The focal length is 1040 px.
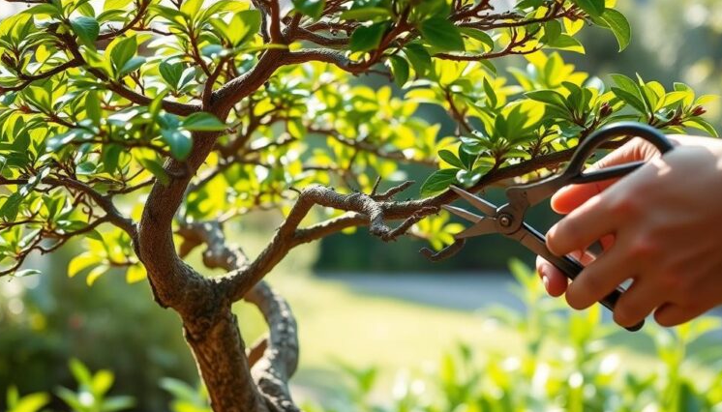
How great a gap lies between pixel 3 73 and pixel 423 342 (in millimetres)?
6646

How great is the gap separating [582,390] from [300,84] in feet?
4.38

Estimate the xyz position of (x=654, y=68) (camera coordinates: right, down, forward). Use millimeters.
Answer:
(3057, -1436, 10964)

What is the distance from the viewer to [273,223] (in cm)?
822

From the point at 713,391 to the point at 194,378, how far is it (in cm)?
307

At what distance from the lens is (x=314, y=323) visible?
829cm

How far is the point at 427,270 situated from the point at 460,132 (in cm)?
1114

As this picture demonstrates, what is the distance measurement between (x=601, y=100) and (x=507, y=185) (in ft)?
0.45

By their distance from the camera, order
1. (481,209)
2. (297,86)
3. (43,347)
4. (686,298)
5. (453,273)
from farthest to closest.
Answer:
1. (453,273)
2. (43,347)
3. (297,86)
4. (481,209)
5. (686,298)

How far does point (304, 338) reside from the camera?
7966 mm

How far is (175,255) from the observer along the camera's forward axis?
1.15 m

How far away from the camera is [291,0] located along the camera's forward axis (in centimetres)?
89

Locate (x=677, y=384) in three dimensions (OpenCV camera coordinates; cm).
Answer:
(75, 42, 249)

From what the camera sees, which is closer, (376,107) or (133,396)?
(376,107)

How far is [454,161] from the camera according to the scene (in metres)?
1.07

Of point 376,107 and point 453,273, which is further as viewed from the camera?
point 453,273

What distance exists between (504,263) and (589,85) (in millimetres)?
11510

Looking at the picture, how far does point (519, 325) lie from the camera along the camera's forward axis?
292cm

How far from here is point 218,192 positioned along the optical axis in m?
1.58

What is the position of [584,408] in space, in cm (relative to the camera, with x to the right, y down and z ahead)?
(53, 48, 250)

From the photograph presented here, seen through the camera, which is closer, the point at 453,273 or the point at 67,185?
the point at 67,185

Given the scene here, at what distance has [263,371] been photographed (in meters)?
1.43

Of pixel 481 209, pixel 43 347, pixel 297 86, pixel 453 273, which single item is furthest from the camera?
pixel 453 273
